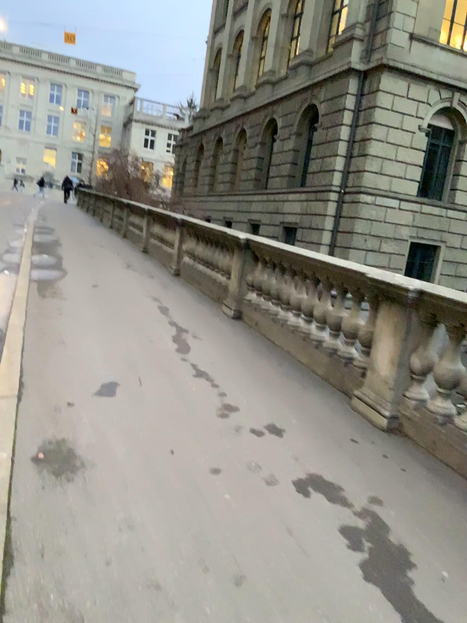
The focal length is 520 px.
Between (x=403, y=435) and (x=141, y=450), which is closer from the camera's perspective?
(x=141, y=450)

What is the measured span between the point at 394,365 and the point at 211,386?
1406mm

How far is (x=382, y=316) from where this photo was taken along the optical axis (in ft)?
12.5

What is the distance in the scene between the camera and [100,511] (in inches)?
94.2

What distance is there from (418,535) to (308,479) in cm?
63

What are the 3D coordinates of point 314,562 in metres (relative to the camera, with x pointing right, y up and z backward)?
(0.35, -1.11, -2.24)

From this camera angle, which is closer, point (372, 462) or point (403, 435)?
point (372, 462)

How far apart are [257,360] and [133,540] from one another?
2.87 meters

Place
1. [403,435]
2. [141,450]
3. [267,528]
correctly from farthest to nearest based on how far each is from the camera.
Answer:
[403,435] → [141,450] → [267,528]

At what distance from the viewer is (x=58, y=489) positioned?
252 cm

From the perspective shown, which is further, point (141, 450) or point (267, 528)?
point (141, 450)

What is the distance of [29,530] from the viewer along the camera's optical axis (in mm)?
2193

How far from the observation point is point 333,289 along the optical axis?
15.7ft

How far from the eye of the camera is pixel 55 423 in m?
3.18

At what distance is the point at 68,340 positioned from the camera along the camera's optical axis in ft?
15.5

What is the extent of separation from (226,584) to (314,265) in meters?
3.33

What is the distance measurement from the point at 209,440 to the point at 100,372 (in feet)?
4.22

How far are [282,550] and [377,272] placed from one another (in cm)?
223

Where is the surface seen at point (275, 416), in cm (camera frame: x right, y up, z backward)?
(30, -80, -373)

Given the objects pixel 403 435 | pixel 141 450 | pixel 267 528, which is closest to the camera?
pixel 267 528

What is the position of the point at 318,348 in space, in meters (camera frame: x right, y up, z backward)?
(0.80, -0.40, -4.82)

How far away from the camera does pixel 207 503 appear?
2.57m

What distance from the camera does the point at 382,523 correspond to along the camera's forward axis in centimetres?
260
